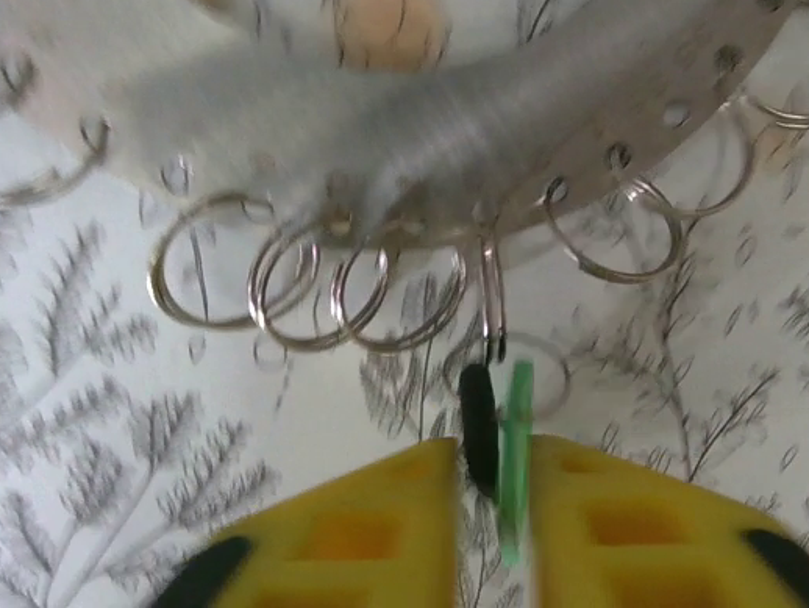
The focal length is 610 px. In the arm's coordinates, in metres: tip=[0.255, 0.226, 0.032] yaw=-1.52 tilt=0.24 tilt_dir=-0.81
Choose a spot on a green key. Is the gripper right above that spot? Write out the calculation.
Green key: pixel (516, 460)
Going straight down, the gripper lands at: (494, 463)
Gap right in the picture ≈ 0.003 m
Gap up in the picture ≈ 0.001 m
Picture right, in the arm's axes = (cos(yaw), sin(yaw)) = (cos(-1.52), sin(-1.52)) = (0.051, -0.999)
Picture up, in the arm's axes = (-sin(yaw), cos(yaw)) = (0.999, 0.051)
Move = gap right * picture right + gap up * picture up = 0.003 * (0.051, -0.999) + 0.001 * (0.999, 0.051) = (0.001, -0.003) m
Goal = tip + move = (0.255, 0.226) + (0.001, -0.003) = (0.256, 0.223) m
Length of the move = sqrt(0.001^2 + (-0.003)^2) = 0.003 m
Lined up (within 0.02 m)? 0.003 < 0.02, so yes
